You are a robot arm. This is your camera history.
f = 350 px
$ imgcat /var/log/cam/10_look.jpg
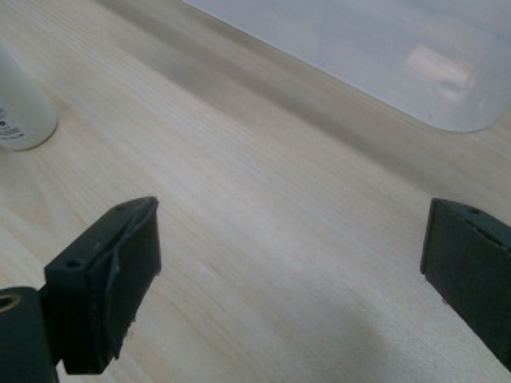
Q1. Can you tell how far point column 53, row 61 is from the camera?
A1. 209 mm

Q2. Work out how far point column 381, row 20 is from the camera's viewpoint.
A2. 210 mm

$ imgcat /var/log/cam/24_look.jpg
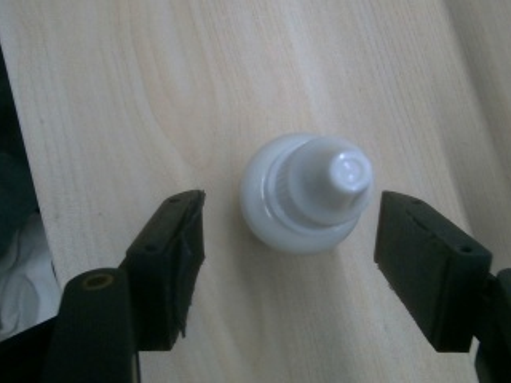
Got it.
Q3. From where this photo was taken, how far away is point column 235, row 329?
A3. 132 mm

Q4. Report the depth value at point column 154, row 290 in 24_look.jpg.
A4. 68 mm

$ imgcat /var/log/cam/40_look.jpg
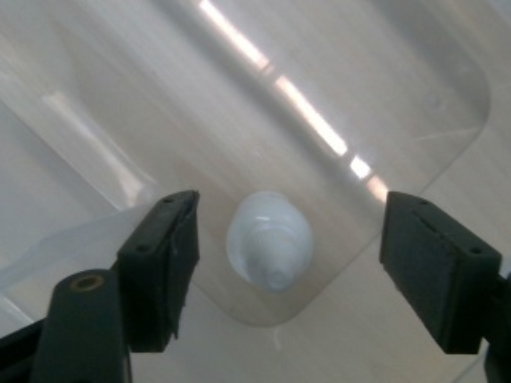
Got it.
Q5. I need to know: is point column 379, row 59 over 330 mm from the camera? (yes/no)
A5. No

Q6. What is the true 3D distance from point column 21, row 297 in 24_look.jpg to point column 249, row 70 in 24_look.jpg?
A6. 195 mm

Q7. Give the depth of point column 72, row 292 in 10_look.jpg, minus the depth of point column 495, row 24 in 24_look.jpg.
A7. -82 mm

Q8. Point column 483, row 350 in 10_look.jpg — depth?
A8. 125 mm

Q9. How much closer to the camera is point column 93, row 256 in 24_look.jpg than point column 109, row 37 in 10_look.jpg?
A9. 85 mm

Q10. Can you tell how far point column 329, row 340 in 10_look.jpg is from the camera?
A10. 129 mm

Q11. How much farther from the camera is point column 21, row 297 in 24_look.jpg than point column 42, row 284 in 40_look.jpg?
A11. 37 mm

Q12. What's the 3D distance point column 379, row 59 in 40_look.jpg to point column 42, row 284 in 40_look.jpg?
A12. 201 mm

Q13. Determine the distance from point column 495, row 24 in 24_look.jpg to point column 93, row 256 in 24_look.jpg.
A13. 188 mm

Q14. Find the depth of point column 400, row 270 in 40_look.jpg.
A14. 94 mm

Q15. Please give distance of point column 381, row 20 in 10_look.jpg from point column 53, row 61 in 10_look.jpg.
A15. 200 mm

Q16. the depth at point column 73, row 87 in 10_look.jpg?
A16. 198 mm

